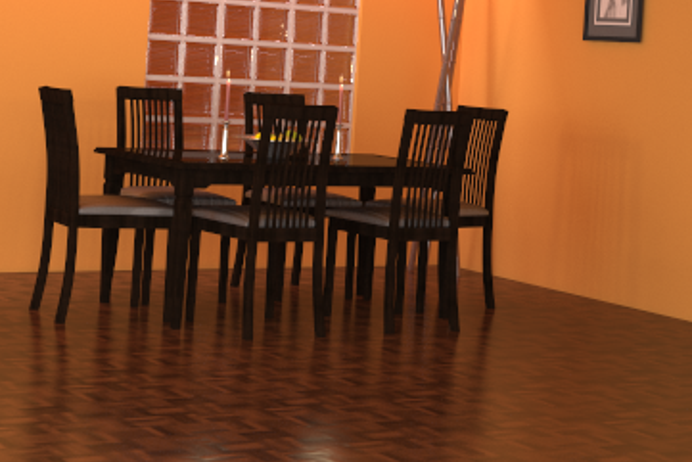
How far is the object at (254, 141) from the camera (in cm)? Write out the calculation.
Edge pixels: (240, 152), (321, 143)
True span ≈ 30.6 cm
Span in pixels = √((321 - 240)² + (152 - 143)²) = 81 px
Focal length ≈ 1700 px
Depth = focal length × true span / span in pixels = 1700 × 30.6 / 81 = 642.2 cm
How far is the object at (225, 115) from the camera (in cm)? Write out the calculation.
Edge pixels: (228, 78), (224, 153)
True span ≈ 27.5 cm
Span in pixels = √((228 - 224)² + (153 - 78)²) = 75 px
Depth = focal length × true span / span in pixels = 1700 × 27.5 / 75 = 623.3 cm
